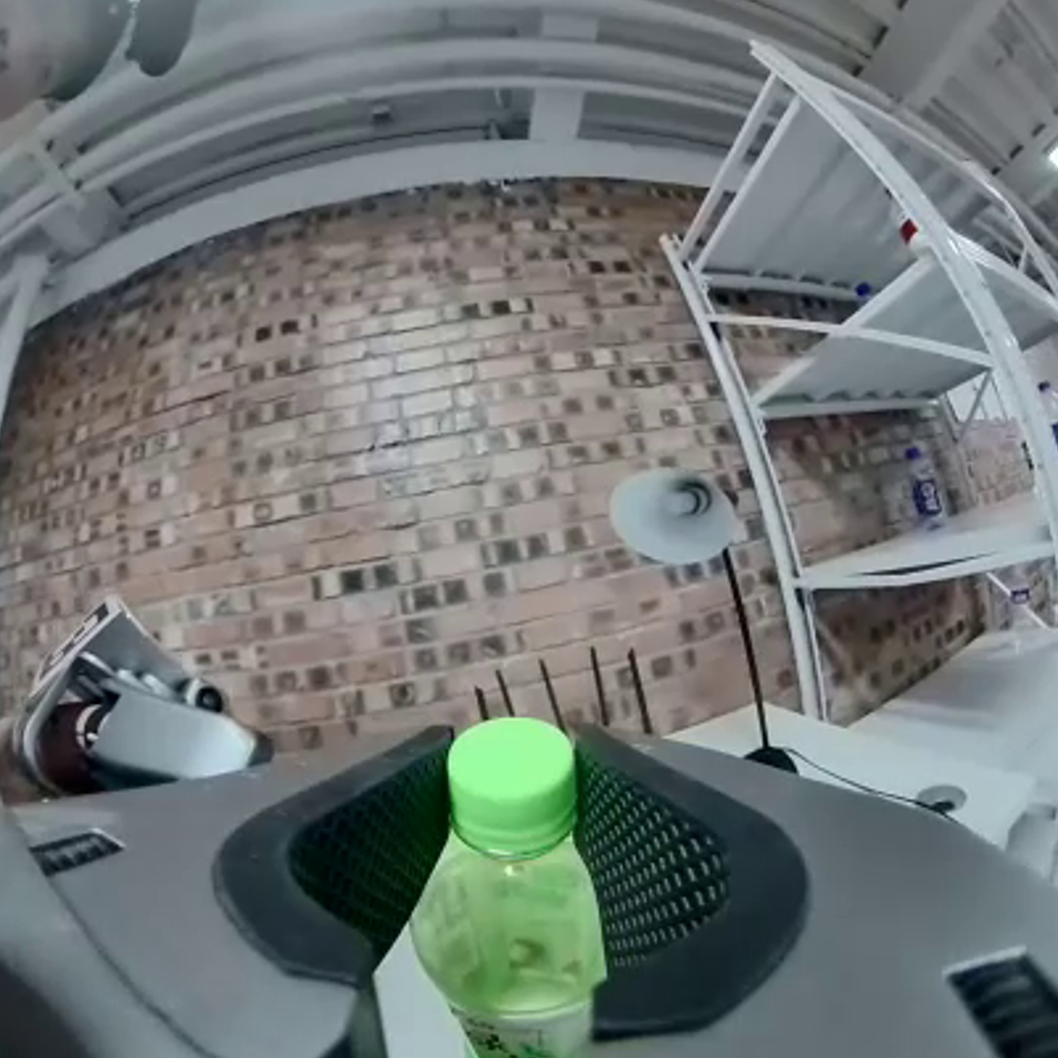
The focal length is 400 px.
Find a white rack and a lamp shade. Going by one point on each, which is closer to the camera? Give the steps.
White rack: pixel (803, 230), depth ≈ 81.3 cm
Lamp shade: pixel (668, 515), depth ≈ 53.3 cm
Comparison: 53.3 < 81.3
Closer to the camera: lamp shade
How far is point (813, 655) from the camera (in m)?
0.794
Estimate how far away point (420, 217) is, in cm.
102.4
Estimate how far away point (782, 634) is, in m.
0.865
